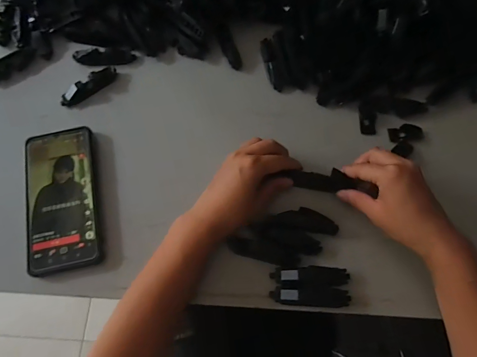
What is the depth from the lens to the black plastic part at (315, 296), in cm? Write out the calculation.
Edge pixels: (269, 296), (350, 298)
True span parallel to the image plane ≈ 8.5 cm
Span in pixels = √((350 − 269)² + (298 − 296)²) = 81 px
Focal length ≈ 350 px
Distance = focal length × true span / span in pixels = 350 × 8.5 / 81 = 36.7 cm
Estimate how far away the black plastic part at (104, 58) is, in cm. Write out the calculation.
Edge pixels: (72, 57), (136, 56)
True span parallel to the image plane ≈ 8.6 cm
Span in pixels = √((136 − 72)² + (57 − 56)²) = 64 px
Distance = focal length × true span / span in pixels = 350 × 8.6 / 64 = 47.0 cm
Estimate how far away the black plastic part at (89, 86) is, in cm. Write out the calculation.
Edge pixels: (60, 103), (115, 68)
True span parallel to the image plane ≈ 8.4 cm
Span in pixels = √((115 − 60)² + (103 − 68)²) = 65 px
Distance = focal length × true span / span in pixels = 350 × 8.4 / 65 = 45.2 cm
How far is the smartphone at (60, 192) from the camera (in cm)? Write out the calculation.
Edge pixels: (52, 132), (66, 270)
True span parallel to the image plane ≈ 16.0 cm
Span in pixels = √((66 − 52)² + (270 − 132)²) = 139 px
Distance = focal length × true span / span in pixels = 350 × 16.0 / 139 = 40.3 cm
